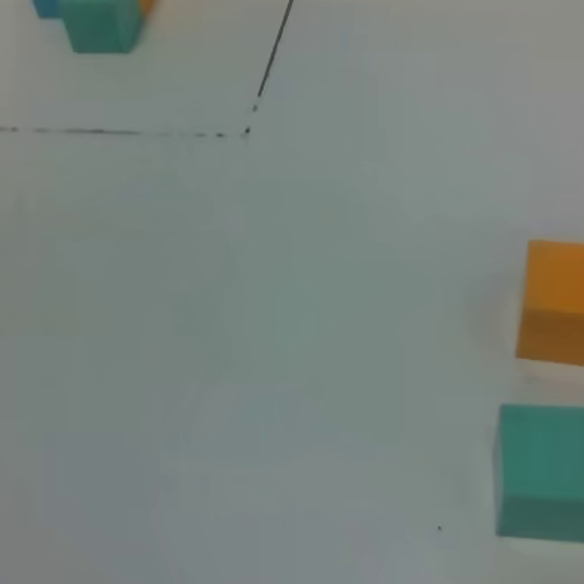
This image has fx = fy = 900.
If we only count the gripper's forward direction, how far is the orange block at (574, 301) from the fingertips? Measure in cm.

25.7 centimetres from the fingertips.

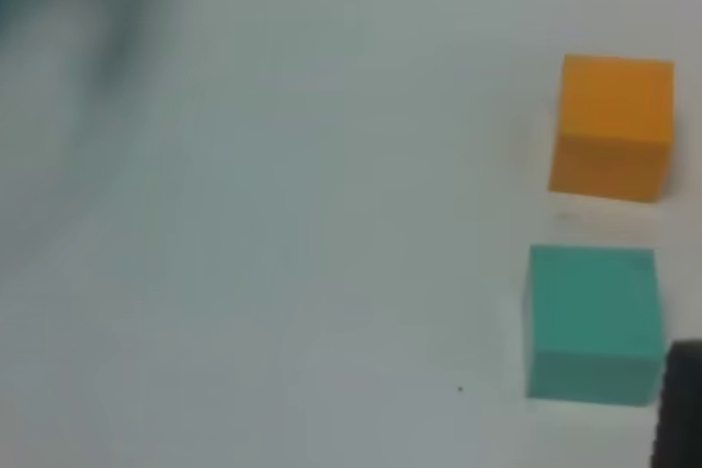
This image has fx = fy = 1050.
If we only count the gripper's forward direction, how far is the orange block at (615, 143) from the fingertips? Measure in cm.

25.4 centimetres from the fingertips.

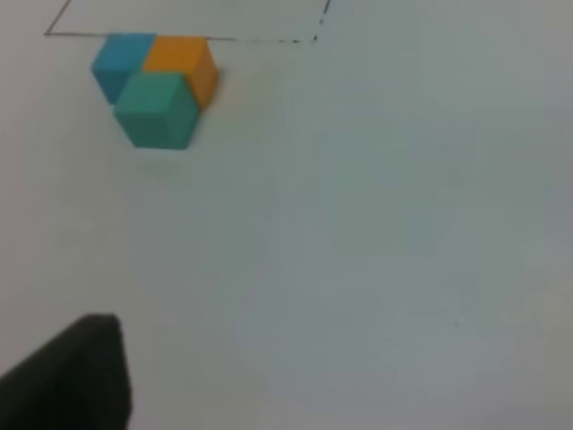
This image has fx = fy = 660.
If we only count the gripper's forward direction, how far is the matte orange cube at (181, 54) from the fingertips? Measure in cm.

38.3 centimetres from the fingertips.

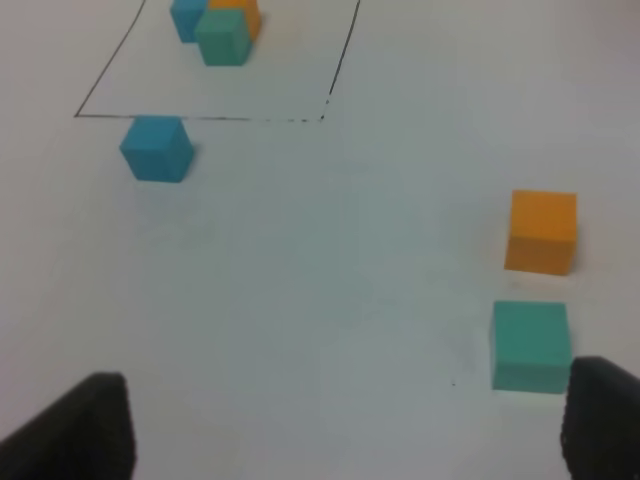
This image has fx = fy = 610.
If we only count the gripper's forward direction, how far is the blue cube at (156, 147) from the fingertips? Measure in cm.

37.8 centimetres from the fingertips.

